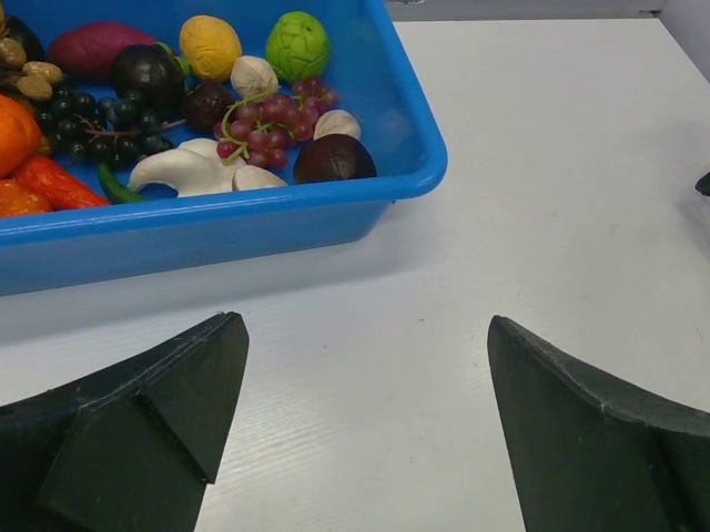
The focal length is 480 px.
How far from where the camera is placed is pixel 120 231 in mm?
293

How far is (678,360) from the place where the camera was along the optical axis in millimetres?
465

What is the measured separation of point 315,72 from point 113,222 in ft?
0.970

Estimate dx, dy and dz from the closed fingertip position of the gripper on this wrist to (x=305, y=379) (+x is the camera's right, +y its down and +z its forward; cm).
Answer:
(-4.3, 7.4, 24.1)

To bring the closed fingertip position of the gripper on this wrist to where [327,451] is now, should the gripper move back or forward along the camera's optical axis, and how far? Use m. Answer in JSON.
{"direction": "forward", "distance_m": 0.218}

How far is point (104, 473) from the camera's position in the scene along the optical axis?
0.254ft

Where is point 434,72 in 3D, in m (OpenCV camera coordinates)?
(0.098, -0.239, 0.591)

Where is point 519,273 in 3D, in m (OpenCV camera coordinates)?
(0.166, 0.007, 0.477)

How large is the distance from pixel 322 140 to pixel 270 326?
0.164m

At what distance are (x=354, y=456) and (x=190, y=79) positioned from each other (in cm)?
39.1

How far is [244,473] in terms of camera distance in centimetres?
35.1

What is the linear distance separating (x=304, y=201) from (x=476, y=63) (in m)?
0.413

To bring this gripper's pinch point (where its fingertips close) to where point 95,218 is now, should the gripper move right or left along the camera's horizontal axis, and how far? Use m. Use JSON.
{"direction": "left", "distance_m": 0.153}

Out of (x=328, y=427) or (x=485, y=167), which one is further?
(x=485, y=167)

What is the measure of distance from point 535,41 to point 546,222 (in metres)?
0.309

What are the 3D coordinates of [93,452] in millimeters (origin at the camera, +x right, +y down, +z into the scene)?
(-40, 29, 75)

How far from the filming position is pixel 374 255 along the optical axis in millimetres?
455

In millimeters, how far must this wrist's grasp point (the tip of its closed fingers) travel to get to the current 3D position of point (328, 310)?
274

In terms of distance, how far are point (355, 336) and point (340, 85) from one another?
0.260 metres

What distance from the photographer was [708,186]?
1.656 feet

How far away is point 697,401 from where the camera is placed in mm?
448

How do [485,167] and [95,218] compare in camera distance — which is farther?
[485,167]

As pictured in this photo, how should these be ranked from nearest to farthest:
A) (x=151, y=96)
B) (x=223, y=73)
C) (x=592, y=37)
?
(x=151, y=96) < (x=223, y=73) < (x=592, y=37)

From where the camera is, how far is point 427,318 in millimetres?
435

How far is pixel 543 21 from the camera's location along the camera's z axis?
0.689 meters

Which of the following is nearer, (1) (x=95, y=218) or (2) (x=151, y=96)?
(1) (x=95, y=218)

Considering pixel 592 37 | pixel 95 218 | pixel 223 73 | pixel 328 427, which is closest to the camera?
pixel 95 218
